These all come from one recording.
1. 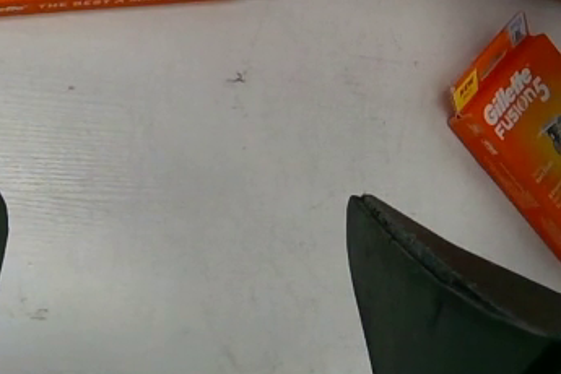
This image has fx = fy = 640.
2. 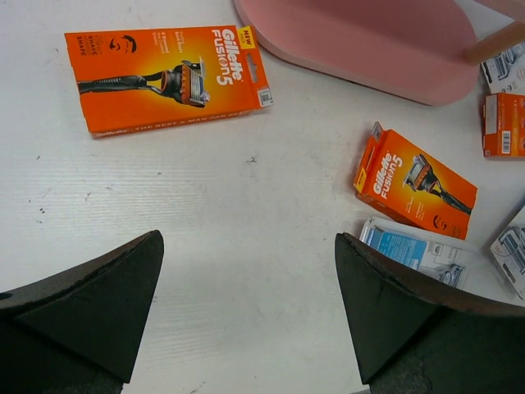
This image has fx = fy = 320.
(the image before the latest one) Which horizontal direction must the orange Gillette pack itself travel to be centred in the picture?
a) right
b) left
b
